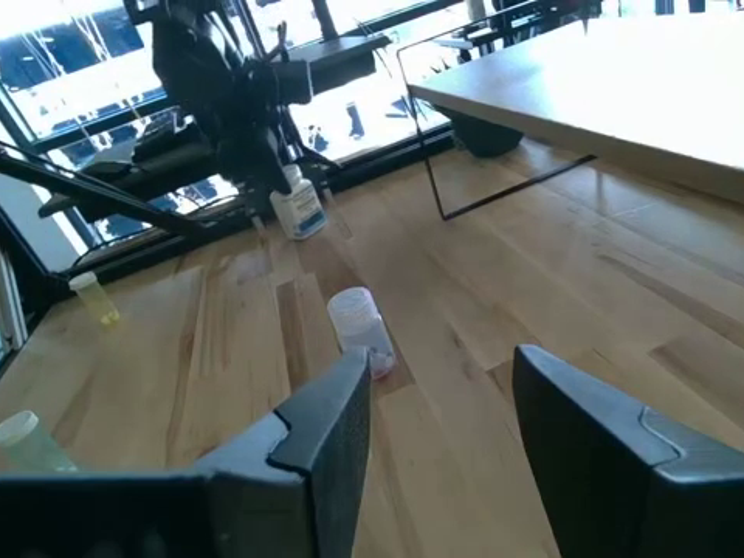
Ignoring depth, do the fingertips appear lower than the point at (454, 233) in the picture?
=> Yes
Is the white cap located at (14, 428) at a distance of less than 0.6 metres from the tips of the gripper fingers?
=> Yes
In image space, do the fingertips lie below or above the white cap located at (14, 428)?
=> Above
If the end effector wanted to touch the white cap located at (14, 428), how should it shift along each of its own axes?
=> Left 0.268 metres, down 0.153 metres, forward 0.177 metres
